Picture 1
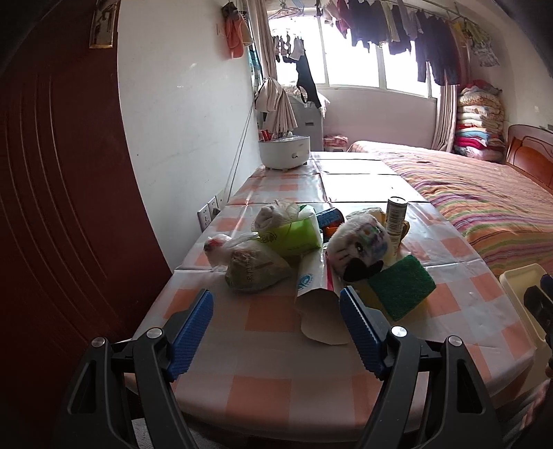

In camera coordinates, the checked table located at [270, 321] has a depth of 22.9 centimetres.
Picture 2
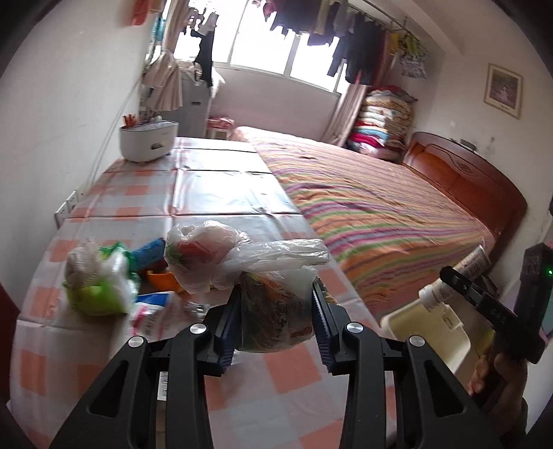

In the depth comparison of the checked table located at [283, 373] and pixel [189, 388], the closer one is pixel [189, 388].
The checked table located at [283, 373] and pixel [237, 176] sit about 53.9 centimetres from each other.
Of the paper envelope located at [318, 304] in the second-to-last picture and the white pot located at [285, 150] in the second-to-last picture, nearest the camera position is the paper envelope.
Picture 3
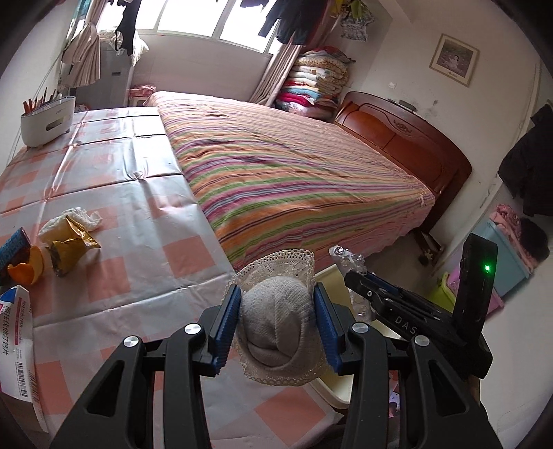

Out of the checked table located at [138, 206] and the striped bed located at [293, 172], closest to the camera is the checked table.
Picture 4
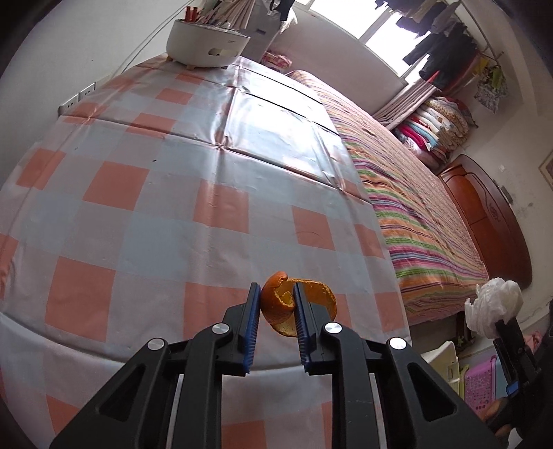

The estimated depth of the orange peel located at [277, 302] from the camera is 10.8 centimetres.
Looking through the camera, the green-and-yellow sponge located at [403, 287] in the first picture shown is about 20.3 centimetres away.
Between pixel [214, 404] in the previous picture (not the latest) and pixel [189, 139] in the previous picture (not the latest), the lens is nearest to pixel [214, 404] in the previous picture (not the latest).
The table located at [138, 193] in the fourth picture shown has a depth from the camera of 16.3 centimetres.
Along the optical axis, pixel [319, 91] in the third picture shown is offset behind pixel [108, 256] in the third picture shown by 187.5 centimetres.
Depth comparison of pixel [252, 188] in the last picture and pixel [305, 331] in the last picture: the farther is pixel [252, 188] in the last picture.
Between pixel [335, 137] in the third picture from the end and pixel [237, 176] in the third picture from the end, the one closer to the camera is pixel [237, 176] in the third picture from the end.
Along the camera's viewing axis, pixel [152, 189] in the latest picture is 17.3 centimetres out.
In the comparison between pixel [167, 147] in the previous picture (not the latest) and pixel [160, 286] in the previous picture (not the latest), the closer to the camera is pixel [160, 286] in the previous picture (not the latest).
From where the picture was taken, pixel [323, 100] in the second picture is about 250.0 centimetres away.
